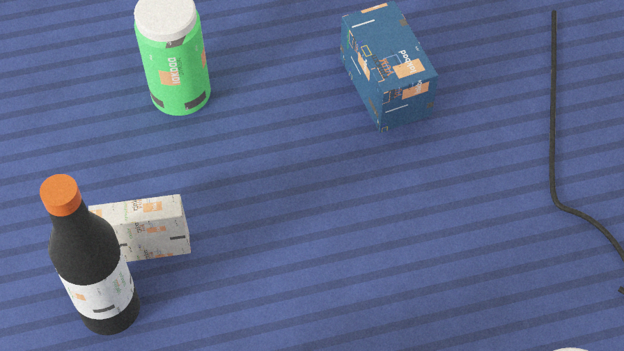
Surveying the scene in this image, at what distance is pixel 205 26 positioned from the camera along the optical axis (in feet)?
3.840

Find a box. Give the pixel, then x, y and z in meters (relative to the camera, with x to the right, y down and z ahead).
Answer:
[147, 226], at (-0.160, 0.050, 0.950)

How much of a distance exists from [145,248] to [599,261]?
1.531ft

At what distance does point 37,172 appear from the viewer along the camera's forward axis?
106.3 centimetres

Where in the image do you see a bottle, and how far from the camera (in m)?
(88, 260), 0.839 m

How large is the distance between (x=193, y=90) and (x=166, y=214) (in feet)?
0.589

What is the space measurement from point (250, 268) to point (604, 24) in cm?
52.6

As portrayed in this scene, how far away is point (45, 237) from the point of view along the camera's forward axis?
102.1 centimetres

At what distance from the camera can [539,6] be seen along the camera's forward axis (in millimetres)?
1185

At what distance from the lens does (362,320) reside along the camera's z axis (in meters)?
0.971

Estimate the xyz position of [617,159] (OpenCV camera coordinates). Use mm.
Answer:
(335, -17, 1069)

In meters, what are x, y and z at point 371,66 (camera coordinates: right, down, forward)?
(0.064, -0.117, 1.043)

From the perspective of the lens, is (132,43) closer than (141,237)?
No

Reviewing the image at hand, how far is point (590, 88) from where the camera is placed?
1120mm

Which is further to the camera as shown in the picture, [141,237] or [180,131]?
[180,131]

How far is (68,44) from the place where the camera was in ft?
3.797

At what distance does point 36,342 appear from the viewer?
0.960 m

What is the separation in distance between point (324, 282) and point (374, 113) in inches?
8.18

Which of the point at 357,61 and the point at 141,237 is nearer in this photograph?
the point at 141,237
